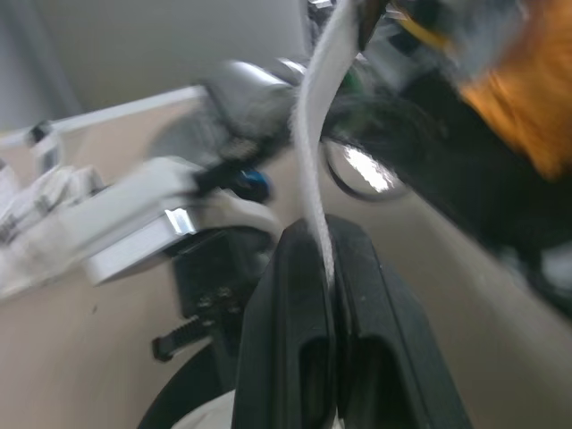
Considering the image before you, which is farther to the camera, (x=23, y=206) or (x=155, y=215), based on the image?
(x=23, y=206)

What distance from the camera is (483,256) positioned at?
0.251 m

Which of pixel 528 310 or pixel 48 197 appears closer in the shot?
pixel 528 310

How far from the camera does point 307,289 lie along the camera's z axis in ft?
0.210

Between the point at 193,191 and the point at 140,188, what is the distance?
0.018 meters

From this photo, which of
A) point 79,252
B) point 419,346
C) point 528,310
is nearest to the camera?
point 419,346

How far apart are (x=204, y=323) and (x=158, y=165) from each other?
77mm

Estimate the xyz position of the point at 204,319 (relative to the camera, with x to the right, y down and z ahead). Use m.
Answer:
(-0.038, 0.047, 0.157)

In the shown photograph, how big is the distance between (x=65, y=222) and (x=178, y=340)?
0.298ft

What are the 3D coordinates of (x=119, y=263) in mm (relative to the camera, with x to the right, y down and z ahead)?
(-55, 16, 114)

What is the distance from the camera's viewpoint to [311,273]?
0.219 feet

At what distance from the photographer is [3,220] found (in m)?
0.287

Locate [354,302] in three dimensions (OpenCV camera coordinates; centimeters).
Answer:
(1.1, 1.6, 6.2)

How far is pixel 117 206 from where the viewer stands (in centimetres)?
11.4

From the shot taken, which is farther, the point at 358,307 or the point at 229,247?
the point at 229,247

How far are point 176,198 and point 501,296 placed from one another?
0.683 ft

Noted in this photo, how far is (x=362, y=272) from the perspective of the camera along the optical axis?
0.222 feet

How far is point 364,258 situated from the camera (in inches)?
2.78

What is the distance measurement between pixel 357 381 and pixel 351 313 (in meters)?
0.012

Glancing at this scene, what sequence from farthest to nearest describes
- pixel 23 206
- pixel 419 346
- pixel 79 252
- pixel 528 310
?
pixel 23 206 → pixel 528 310 → pixel 79 252 → pixel 419 346

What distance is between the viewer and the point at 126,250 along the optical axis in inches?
4.50

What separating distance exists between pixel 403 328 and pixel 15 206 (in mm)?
342

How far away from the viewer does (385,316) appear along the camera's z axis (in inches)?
2.39
